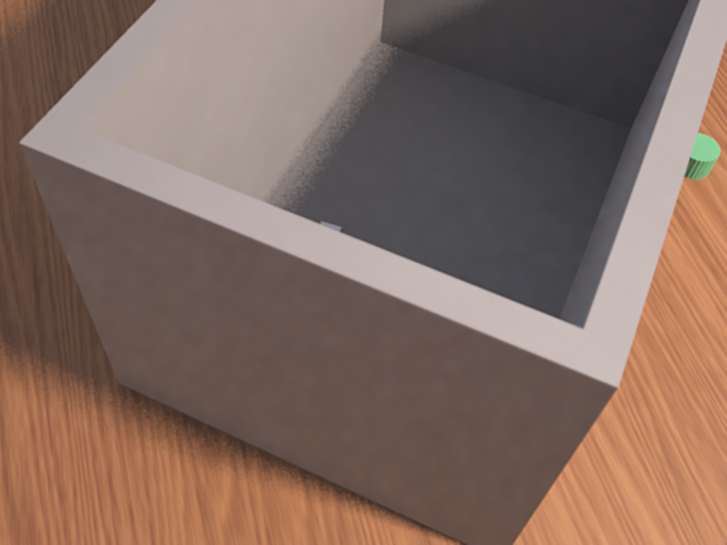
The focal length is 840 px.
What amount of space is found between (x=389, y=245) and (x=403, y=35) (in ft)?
0.53

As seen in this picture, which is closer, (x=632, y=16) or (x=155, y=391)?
(x=155, y=391)

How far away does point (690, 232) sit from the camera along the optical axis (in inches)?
19.02

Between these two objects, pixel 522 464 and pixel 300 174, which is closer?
pixel 522 464

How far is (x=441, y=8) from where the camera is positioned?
20.33 inches

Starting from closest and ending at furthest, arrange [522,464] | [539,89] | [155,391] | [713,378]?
[522,464] < [155,391] < [713,378] < [539,89]

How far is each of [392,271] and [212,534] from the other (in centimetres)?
18.5

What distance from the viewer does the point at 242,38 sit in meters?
0.36

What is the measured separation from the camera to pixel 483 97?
0.53 metres

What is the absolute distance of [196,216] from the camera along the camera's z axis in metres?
0.26

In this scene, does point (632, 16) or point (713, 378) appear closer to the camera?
point (713, 378)

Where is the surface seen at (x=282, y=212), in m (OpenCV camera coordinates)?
(-0.025, -0.019, 0.260)

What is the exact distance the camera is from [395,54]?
1.810 feet

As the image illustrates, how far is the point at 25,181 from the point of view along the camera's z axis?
1.571 ft

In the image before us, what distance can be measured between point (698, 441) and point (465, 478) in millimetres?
152

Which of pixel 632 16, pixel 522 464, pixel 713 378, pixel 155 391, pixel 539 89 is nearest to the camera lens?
pixel 522 464

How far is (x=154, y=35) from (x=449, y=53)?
0.908 feet

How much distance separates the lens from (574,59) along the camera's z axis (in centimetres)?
50.3

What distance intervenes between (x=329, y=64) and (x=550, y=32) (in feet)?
0.44

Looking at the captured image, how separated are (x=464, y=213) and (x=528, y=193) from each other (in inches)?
1.65

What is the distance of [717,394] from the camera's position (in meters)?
0.42

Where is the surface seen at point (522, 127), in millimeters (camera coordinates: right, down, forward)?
(98, -90, 520)

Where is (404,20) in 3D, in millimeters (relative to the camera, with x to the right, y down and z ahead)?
(26, -161, 535)
